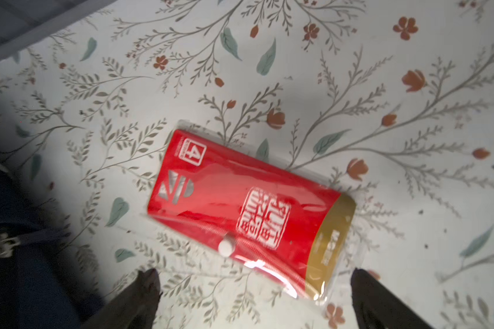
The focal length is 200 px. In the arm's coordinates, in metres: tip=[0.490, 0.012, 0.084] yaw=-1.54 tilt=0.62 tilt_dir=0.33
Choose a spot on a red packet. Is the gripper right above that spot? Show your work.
Red packet: pixel (273, 220)
Where the gripper would land: (270, 247)
Error right in the picture ~ 0.003 m
Error up in the picture ~ 0.019 m
Picture right, in the arm's axes = (cos(yaw), sin(yaw)) = (cos(-1.54), sin(-1.54)) = (0.031, -1.000)
Picture up, in the arm's axes = (-sin(yaw), cos(yaw)) = (1.000, 0.031)
Move = error right * picture right + error up * picture up = 0.003 * (0.031, -1.000) + 0.019 * (1.000, 0.031) = (0.019, -0.002) m
Goal = tip + move = (0.490, 0.012) + (0.019, -0.002) = (0.509, 0.010) m
Length of the move = sqrt(0.019**2 + (-0.002)**2) = 0.019 m
Lined up (within 0.02 m)? 0.019 < 0.02, so yes
